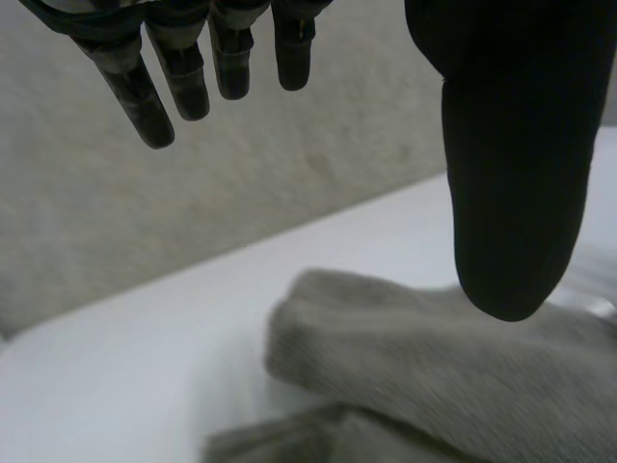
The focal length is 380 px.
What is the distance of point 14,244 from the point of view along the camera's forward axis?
587 mm

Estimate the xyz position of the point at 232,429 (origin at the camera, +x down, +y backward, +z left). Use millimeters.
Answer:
(182, -350, 71)

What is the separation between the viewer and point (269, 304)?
52.0 cm

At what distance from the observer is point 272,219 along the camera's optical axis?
707mm

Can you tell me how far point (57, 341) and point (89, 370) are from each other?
0.421 ft

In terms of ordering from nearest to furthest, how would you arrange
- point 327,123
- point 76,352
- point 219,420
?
point 219,420 → point 76,352 → point 327,123

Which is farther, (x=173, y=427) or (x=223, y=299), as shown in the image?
(x=223, y=299)

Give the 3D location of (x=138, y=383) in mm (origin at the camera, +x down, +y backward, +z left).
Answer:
(171, -432, 196)

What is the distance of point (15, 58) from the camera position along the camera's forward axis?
0.521 meters

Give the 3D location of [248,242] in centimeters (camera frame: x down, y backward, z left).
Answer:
(1.5, -70.4, 11.4)

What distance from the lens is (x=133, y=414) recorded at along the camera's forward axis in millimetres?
390

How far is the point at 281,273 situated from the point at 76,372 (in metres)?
0.300

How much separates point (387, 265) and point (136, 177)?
42.2 centimetres

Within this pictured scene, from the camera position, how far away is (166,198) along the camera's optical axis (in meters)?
0.638

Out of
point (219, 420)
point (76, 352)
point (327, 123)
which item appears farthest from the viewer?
point (327, 123)

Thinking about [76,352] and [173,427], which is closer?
[173,427]

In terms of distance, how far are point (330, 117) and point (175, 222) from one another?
331mm

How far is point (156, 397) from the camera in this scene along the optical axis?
405 millimetres

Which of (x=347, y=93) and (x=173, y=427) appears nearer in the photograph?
(x=173, y=427)

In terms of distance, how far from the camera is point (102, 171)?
59.5cm

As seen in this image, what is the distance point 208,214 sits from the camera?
66.7 cm

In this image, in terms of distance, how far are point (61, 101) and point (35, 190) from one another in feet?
0.462

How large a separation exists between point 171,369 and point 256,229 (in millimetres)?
318
